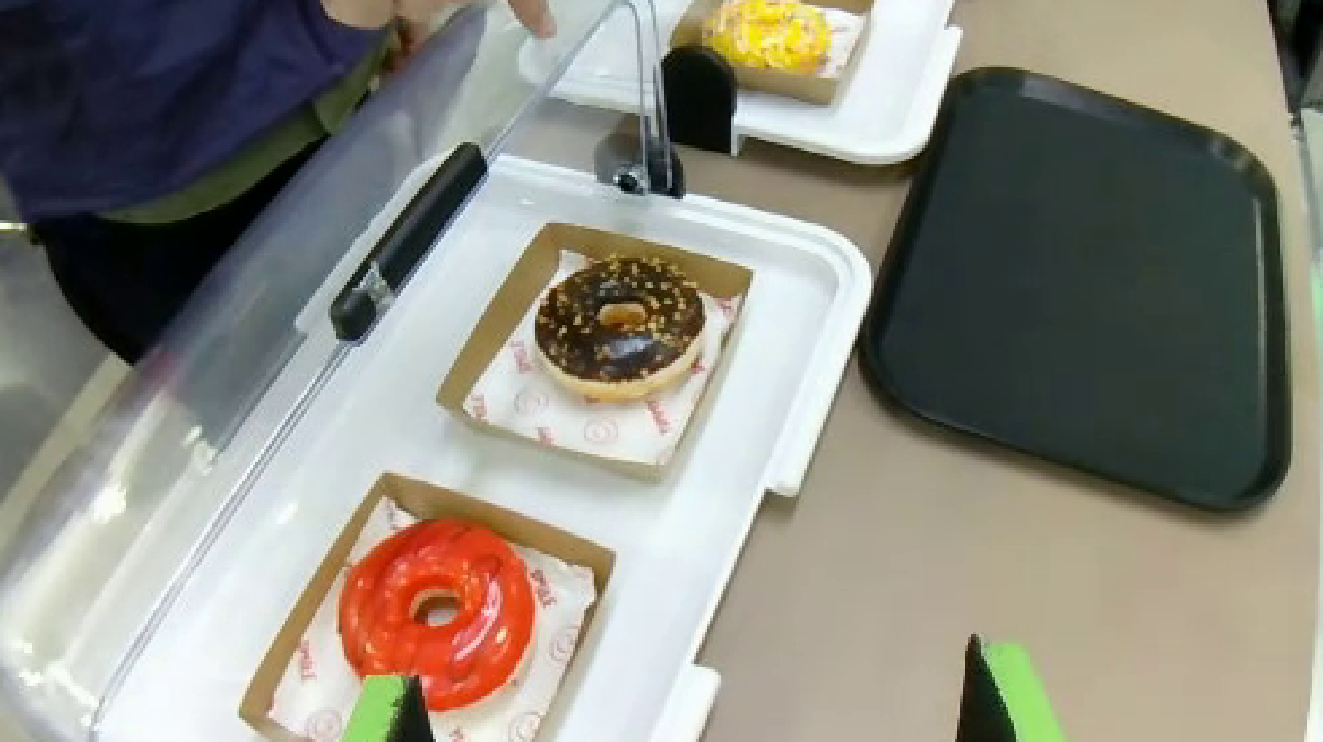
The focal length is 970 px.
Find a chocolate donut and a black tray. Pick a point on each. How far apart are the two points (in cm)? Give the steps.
Chocolate donut: pixel (617, 332), depth ≈ 52.9 cm
Black tray: pixel (1079, 307), depth ≈ 55.2 cm
Offset in the image plane ≈ 28.3 cm
Depth offset = 55.2 − 52.9 = 2.3 cm
Straight-line distance = √(offset in the image plane² + depth offset²) = √(28.3² + 2.3²) = 28.4 cm
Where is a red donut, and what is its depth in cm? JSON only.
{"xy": [445, 560], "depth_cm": 44.3}
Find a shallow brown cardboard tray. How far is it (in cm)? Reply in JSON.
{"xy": [719, 278], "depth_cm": 55.6}
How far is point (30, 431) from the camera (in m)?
1.763
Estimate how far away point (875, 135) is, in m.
0.641
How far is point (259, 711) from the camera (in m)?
0.424
